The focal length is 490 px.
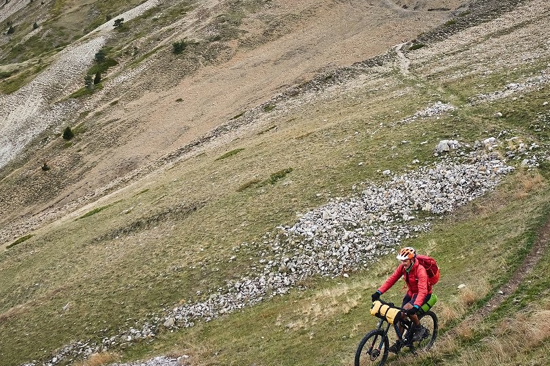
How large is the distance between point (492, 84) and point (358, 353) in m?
29.3

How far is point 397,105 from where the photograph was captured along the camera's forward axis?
3959cm

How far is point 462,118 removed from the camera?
3223 cm

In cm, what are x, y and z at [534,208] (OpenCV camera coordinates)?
(1039, 97, 2076)

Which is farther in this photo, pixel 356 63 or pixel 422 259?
pixel 356 63

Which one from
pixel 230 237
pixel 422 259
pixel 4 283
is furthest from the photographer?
pixel 4 283

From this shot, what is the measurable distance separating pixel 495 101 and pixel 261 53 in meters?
48.7

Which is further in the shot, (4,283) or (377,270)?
(4,283)

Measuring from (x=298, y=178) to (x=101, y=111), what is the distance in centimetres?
5187

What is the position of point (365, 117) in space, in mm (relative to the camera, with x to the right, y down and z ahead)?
(7212, -5324, 39559)

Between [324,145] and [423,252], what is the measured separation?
16579 mm

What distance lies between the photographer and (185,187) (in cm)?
4055

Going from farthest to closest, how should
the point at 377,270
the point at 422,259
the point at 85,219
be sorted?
the point at 85,219 → the point at 377,270 → the point at 422,259

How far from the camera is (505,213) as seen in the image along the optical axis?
21.7 m

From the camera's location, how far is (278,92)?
204 ft

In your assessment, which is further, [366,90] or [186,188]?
[366,90]

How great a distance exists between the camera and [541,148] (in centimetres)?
2564

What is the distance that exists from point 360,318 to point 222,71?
6131cm

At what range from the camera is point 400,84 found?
152 ft

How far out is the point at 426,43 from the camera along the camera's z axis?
190 feet

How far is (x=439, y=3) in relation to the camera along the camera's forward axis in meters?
69.8

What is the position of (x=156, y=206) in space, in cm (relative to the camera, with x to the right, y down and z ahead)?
(-956, 186, 3875)

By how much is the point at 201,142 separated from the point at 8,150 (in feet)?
121
